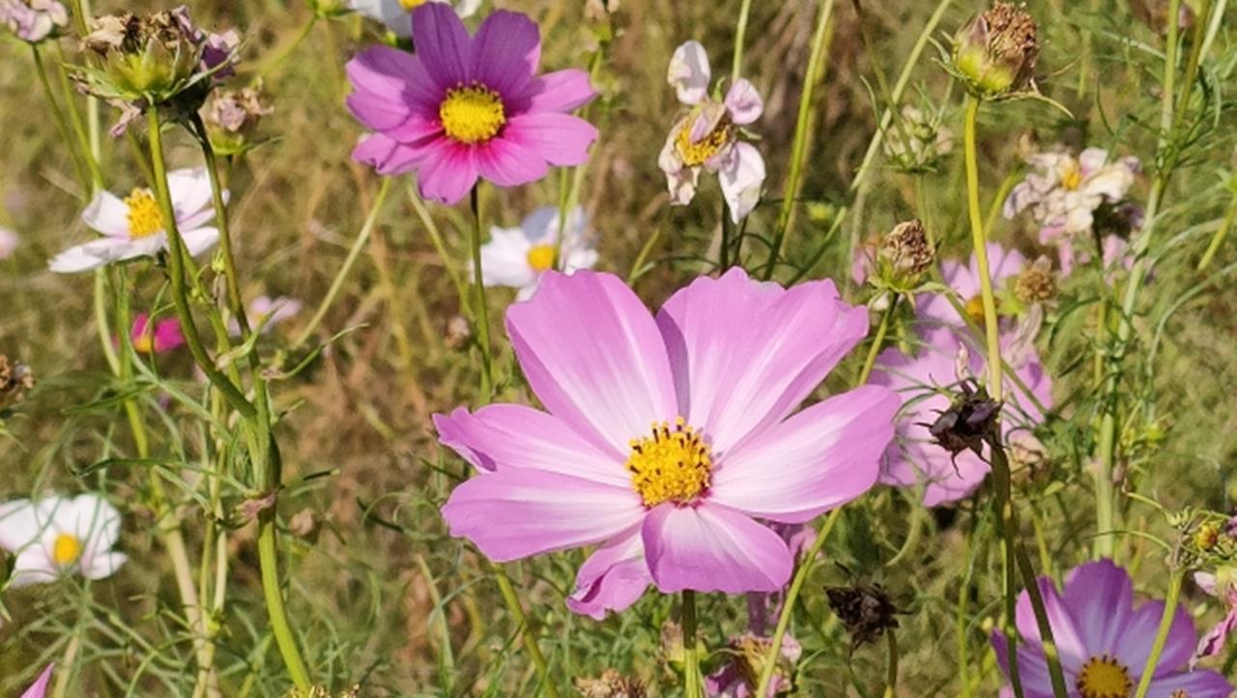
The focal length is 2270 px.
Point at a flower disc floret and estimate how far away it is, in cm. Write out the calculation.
Pixel: (670, 464)
Opposite edges: (640, 498), (701, 433)
Size in pixels = √((701 - 640)² + (498 - 433)²) = 89 px
Real size ≈ 1.4 cm
Depth = focal length × real size / size in pixels = 2270 × 1.4 / 89 = 35.7 cm
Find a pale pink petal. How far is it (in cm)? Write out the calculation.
Pixel: (538, 512)
Opposite edges: (445, 512), (642, 510)
Size in pixels = √((642 - 445)² + (512 - 510)²) = 197 px
Real size ≈ 3.1 cm
Depth = focal length × real size / size in pixels = 2270 × 3.1 / 197 = 35.7 cm
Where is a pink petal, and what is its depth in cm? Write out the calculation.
Pixel: (754, 350)
Opposite edges: (676, 380), (862, 308)
Size in pixels = √((862 - 676)² + (380 - 308)²) = 199 px
Real size ≈ 3.3 cm
Depth = focal length × real size / size in pixels = 2270 × 3.3 / 199 = 37.6 cm
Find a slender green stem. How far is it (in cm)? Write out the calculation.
Pixel: (982, 255)
Opposite edges: (967, 100), (997, 401)
Size in pixels = √((997 - 967)² + (401 - 100)²) = 302 px
Real size ≈ 4.7 cm
Depth = focal length × real size / size in pixels = 2270 × 4.7 / 302 = 35.3 cm
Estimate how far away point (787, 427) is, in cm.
36.7
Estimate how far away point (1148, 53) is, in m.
0.547
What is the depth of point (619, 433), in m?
0.388
